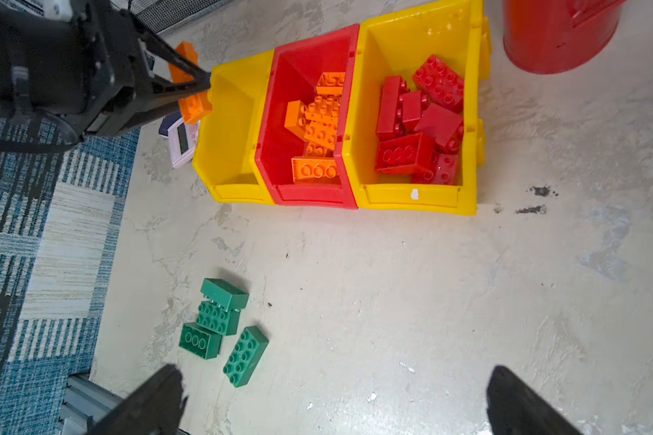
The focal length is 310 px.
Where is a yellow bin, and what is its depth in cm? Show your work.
Location: (443, 27)
Edge pixels: (351, 93), (477, 102)
Size in the image = sqrt((477 - 351)^2 + (102 - 93)^2) = 126 px
Physical size ≈ 12.0 cm
Distance = focal length * physical size / size in the image = 310 * 12.0 / 126 = 29.5 cm
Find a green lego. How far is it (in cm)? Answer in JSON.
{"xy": [251, 344], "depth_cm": 39.2}
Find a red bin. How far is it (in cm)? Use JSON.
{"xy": [560, 6], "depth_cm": 23.1}
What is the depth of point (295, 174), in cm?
39.2
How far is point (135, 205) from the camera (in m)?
0.648
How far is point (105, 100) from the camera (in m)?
0.212
